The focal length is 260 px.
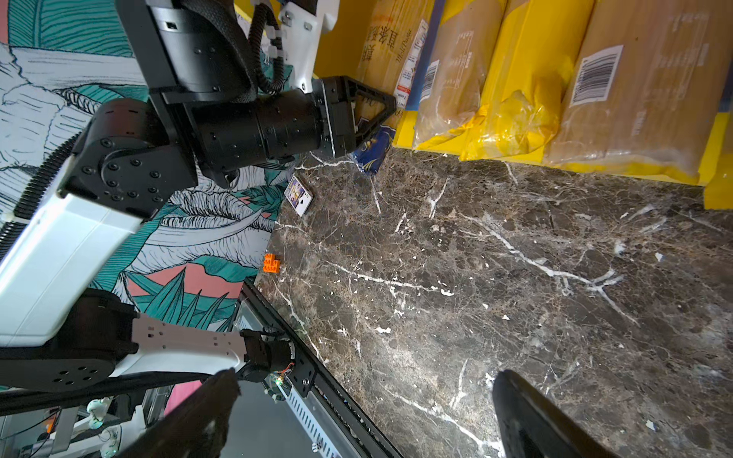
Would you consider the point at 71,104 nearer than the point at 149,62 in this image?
No

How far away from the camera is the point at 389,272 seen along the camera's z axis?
0.478m

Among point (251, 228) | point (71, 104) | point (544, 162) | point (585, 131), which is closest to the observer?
point (585, 131)

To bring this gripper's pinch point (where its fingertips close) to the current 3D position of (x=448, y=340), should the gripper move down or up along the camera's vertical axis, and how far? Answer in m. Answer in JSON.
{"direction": "down", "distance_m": 0.098}

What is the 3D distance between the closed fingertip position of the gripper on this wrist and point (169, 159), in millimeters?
204

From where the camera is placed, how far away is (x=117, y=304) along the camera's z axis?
13.31 inches

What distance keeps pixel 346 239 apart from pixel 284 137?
0.339 m

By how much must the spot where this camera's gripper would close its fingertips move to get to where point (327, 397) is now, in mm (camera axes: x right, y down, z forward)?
(-72, 255, 423)

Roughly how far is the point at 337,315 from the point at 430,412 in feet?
0.780

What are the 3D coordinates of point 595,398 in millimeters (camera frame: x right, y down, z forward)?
(255, 167, 280)

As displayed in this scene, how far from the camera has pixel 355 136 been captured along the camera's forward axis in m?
0.259

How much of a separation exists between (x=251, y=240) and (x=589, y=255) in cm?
78.4

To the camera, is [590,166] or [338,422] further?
[338,422]

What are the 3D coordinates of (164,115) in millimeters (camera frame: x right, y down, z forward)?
(-142, -81, 184)

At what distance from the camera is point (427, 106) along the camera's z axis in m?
0.270

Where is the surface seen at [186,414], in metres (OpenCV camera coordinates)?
(-0.049, 0.046, 0.071)

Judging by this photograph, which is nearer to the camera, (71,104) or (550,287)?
(550,287)

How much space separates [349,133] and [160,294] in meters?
0.701

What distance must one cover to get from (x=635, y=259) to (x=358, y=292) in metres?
0.397

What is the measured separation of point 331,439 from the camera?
0.489m

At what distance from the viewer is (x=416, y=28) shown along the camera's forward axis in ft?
0.890

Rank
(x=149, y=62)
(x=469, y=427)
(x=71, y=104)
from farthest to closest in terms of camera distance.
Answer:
1. (x=71, y=104)
2. (x=469, y=427)
3. (x=149, y=62)

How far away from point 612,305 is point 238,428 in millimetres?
846

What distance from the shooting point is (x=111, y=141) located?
7.00 inches

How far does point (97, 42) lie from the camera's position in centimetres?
47.1

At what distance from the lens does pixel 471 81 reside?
0.246 metres

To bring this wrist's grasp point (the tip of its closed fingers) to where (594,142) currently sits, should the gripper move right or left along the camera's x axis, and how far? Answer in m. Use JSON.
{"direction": "right", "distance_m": 0.167}
